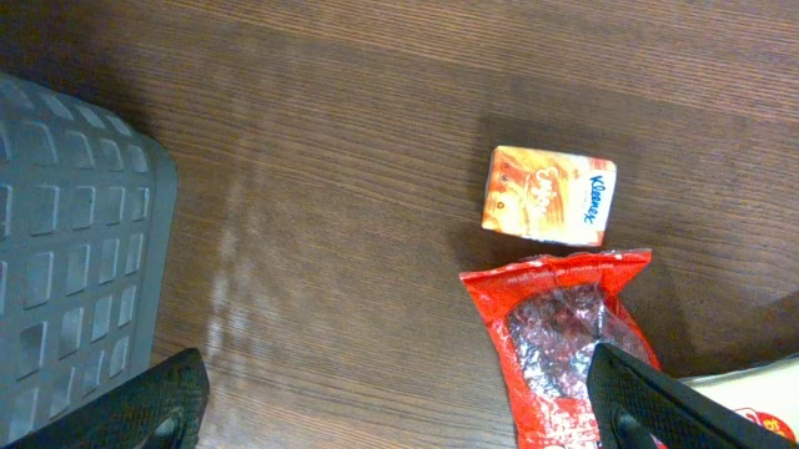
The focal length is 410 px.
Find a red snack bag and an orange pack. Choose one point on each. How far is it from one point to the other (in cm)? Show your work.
Red snack bag: pixel (547, 303), depth ≈ 24.8 cm
Orange pack: pixel (551, 187), depth ≈ 24.9 cm
Offset across the image ≈ 7.1 cm
Depth offset = 24.9 − 24.8 = 0.1 cm
Straight-line distance = √(offset across the image² + depth offset²) = √(7.1² + 0.1²) = 7.1 cm
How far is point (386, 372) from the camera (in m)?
0.30
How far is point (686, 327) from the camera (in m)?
0.27
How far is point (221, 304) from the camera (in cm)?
31.7
